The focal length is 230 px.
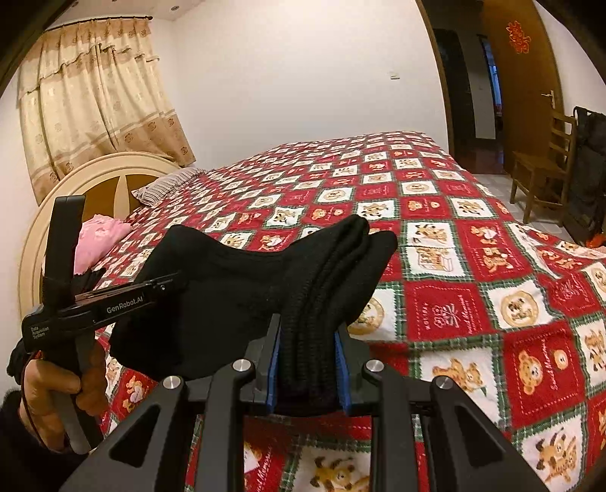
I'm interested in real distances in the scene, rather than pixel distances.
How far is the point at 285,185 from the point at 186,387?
2.289 ft

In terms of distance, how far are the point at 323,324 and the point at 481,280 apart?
9.40 inches

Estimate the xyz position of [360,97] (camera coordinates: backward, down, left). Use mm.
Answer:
(-1667, -1467, -487)

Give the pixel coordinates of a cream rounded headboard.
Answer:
(102, 177)

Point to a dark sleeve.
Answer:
[23, 454]

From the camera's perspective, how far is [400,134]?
0.97 meters

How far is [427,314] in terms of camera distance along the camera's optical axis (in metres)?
0.22

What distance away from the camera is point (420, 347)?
7.19 inches

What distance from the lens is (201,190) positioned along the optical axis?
1071 mm

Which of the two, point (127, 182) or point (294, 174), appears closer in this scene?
point (294, 174)

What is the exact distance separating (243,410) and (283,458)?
0.488ft

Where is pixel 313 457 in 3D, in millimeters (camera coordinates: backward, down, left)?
(-142, 163, -7)

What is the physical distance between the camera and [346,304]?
4.55 inches

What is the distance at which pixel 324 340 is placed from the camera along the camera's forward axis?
10.8 cm

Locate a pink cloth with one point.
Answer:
[99, 238]

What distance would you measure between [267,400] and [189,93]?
2.67 metres

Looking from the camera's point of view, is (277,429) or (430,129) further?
(430,129)

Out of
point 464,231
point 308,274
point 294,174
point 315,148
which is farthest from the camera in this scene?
point 315,148

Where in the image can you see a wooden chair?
(542,170)

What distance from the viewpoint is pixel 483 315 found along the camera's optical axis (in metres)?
0.19

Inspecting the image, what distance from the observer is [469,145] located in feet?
8.98

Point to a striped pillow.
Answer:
(167, 185)
